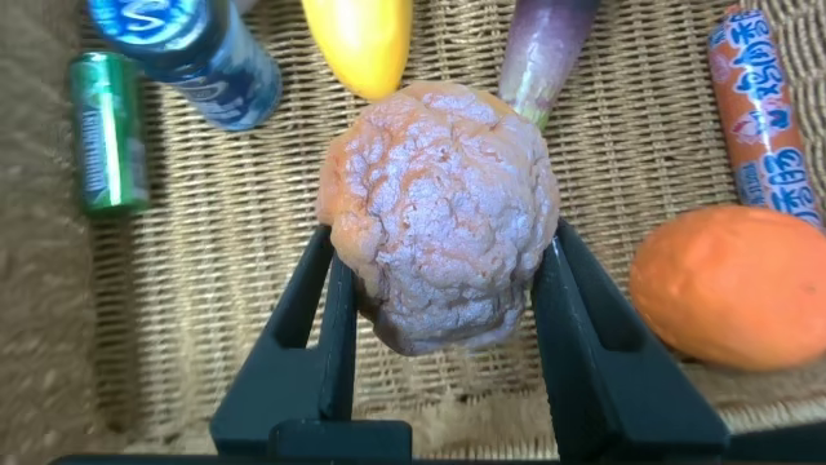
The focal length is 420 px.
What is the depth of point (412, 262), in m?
0.09
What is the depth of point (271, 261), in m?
0.23
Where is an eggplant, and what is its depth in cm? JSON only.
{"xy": [549, 47], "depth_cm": 20.2}
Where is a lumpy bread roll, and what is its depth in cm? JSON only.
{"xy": [439, 212], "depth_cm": 8.2}
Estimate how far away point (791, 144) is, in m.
0.21
